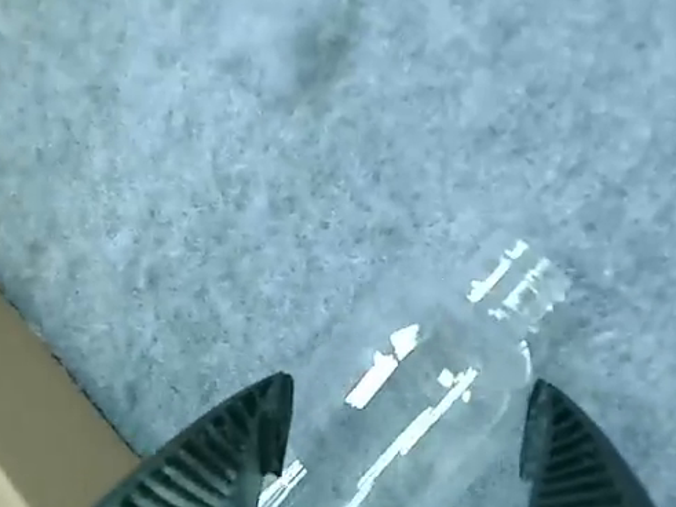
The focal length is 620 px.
Operator: Quick one: depth of point (x=298, y=42)?
[A] 0.16 meters [B] 1.04 meters [C] 0.29 meters [D] 0.55 meters
Robot: [A] 0.16 meters
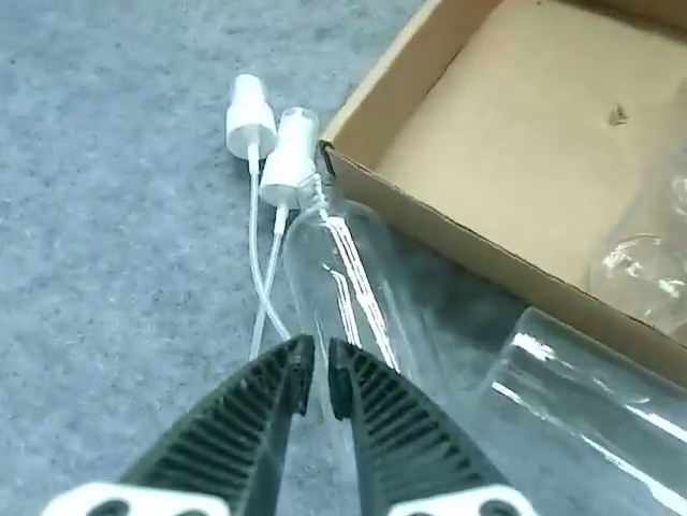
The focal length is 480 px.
Operator: Quick one: depth of point (x=517, y=18)?
[A] 0.05 meters [B] 0.23 meters [C] 0.14 meters [D] 0.08 meters
Robot: [B] 0.23 meters
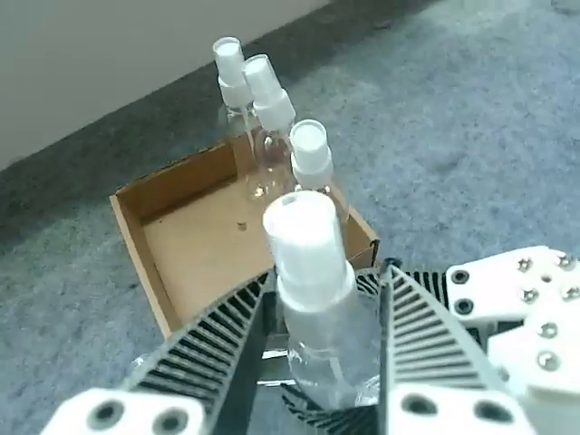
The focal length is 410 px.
Operator: Quick one: depth of point (x=179, y=100)?
[A] 0.27 meters [B] 1.43 meters [C] 0.82 meters [D] 0.47 meters
Robot: [D] 0.47 meters
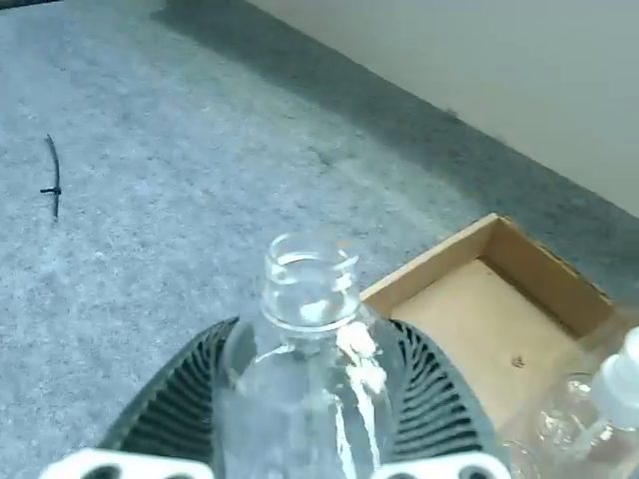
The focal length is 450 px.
Operator: Quick one: depth of point (x=617, y=415)?
[A] 0.10 meters [B] 0.06 meters [C] 0.18 meters [D] 0.03 meters
Robot: [C] 0.18 meters
